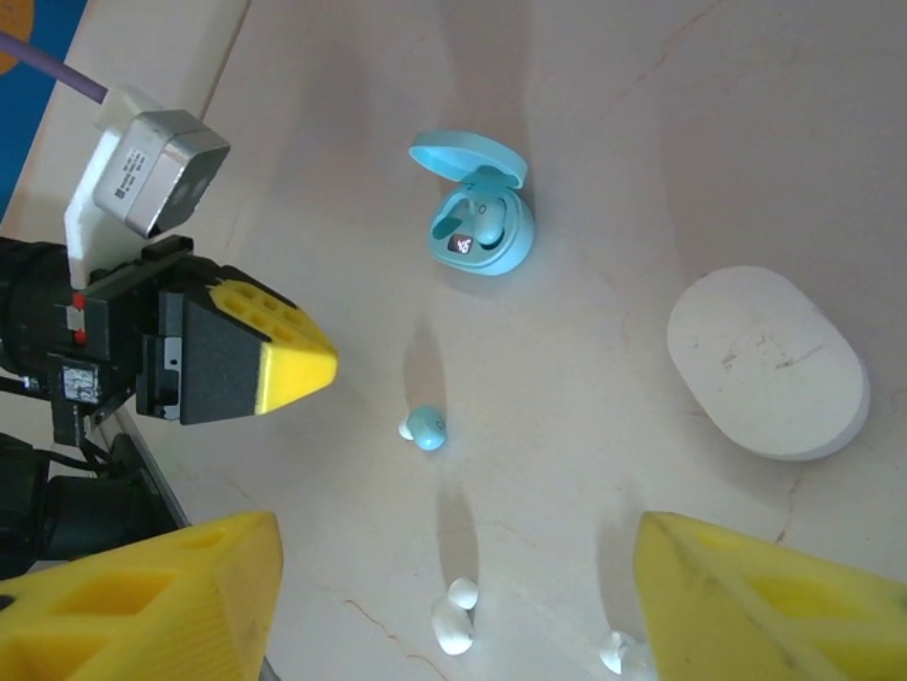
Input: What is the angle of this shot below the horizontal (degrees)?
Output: 45
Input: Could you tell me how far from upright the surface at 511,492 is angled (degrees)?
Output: 90
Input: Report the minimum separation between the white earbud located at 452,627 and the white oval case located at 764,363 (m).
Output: 0.124
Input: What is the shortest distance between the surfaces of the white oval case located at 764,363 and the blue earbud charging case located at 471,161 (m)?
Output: 0.084
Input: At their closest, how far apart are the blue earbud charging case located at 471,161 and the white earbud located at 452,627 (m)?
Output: 0.136
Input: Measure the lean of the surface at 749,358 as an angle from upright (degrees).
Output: 87
